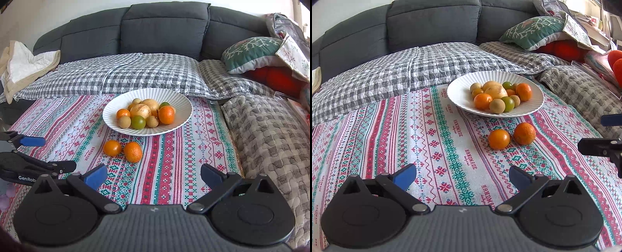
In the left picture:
the patterned cloth at column 167, row 167 ↔ the white plate at column 182, row 108 distance (cm) = 16
est. distance the spot at column 82, row 94 to the spot at column 163, row 150 (cm) = 41
depth difference (the spot at column 81, row 70 farther than the patterned cloth at column 167, row 167) (cm) = 32
